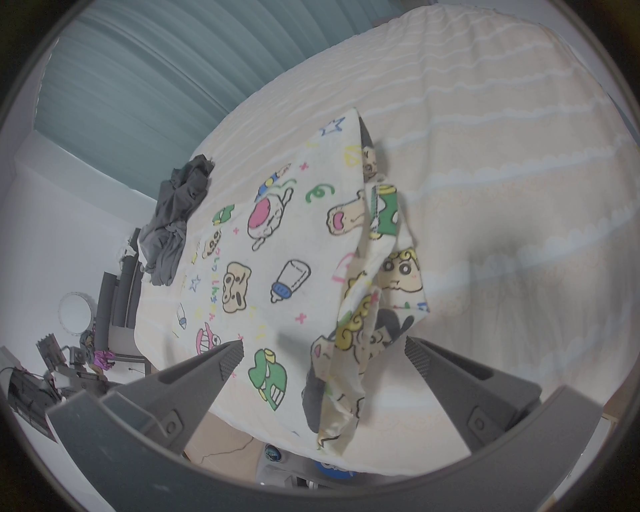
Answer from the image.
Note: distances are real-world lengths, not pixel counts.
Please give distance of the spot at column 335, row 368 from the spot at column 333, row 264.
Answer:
61 millimetres
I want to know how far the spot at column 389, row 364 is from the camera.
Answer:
99 millimetres
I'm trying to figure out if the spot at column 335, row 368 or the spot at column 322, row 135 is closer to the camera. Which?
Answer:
the spot at column 335, row 368
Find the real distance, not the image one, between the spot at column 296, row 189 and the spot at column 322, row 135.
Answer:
58 millimetres
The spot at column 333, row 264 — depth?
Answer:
106 millimetres
